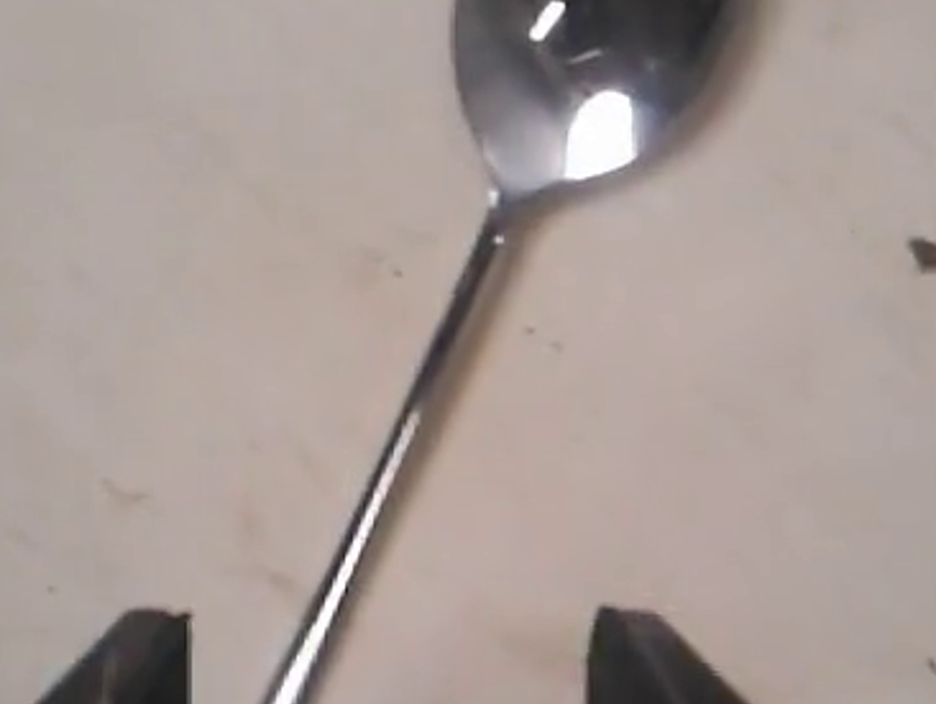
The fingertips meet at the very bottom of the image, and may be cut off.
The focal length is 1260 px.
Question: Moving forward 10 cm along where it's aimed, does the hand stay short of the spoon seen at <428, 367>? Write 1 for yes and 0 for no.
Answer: 0

